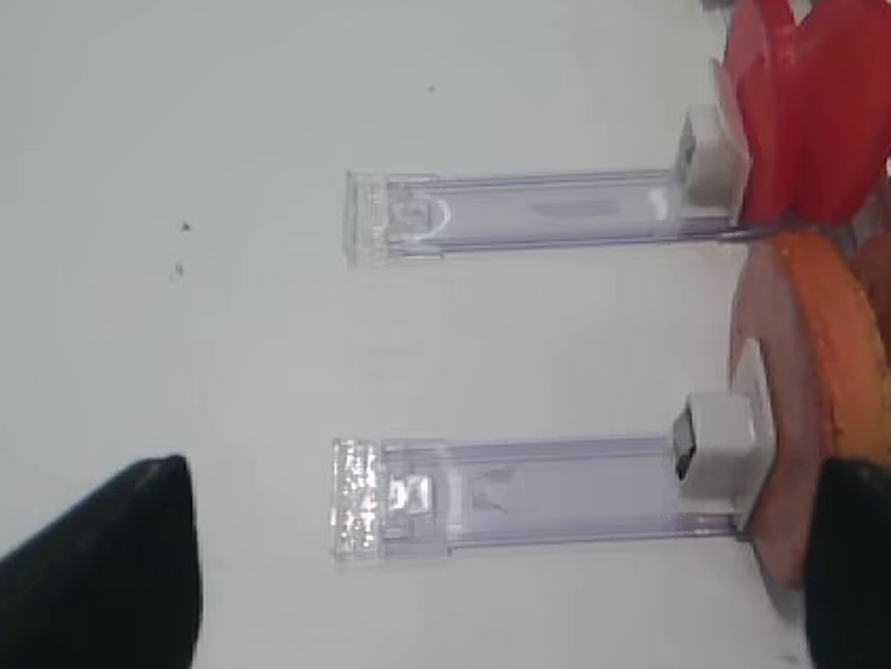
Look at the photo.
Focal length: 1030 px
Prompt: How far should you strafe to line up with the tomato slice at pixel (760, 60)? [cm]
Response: 9.0 cm to the right

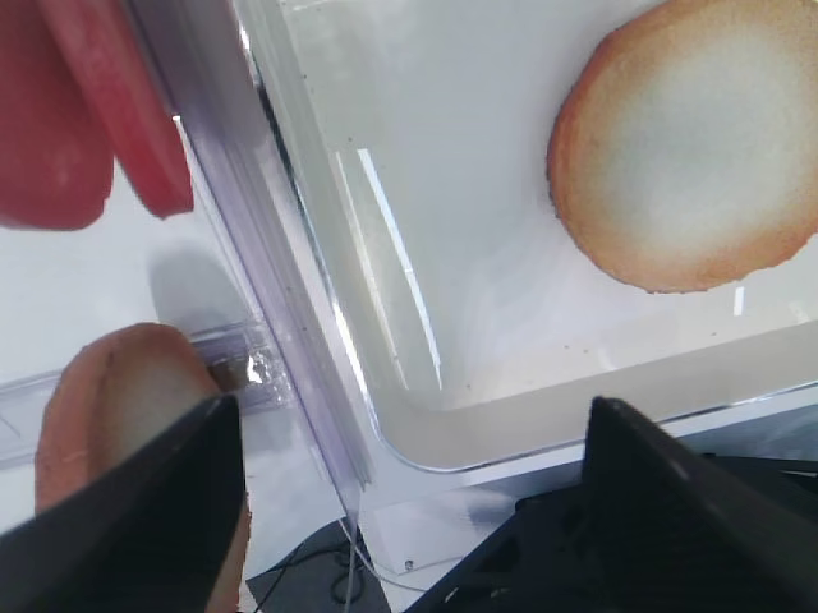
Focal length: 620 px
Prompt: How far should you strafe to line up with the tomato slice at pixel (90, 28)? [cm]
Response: 5.3 cm to the left

